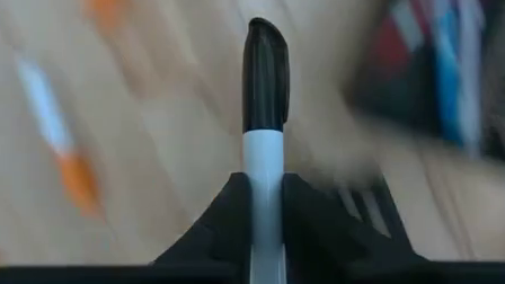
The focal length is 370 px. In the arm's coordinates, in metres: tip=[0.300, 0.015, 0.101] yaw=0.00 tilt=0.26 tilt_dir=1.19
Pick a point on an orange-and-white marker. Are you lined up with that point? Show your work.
Orange-and-white marker: pixel (77, 176)
Spot straight below the gripper: (228, 131)
Gap right in the picture ≈ -0.090 m
Gap up in the picture ≈ -0.025 m
Picture right, in the arm's axes = (cos(yaw), sin(yaw)) = (cos(0.00), sin(0.00)) = (1.000, 0.000)
Picture up, in the arm's axes = (-sin(yaw), cos(yaw)) = (0.000, 1.000)
Move = gap right * picture right + gap up * picture up = -0.090 * (1.000, 0.000) + (-0.025) * (0.000, 1.000) = (-0.090, -0.025) m
New position = tip + move = (0.300, 0.015) + (-0.090, -0.025) = (0.210, -0.010) m
Length of the move = sqrt((-0.090)^2 + (-0.025)^2) = 0.093 m
Lined up (within 0.02 m)? 0.093 >= 0.02, so no
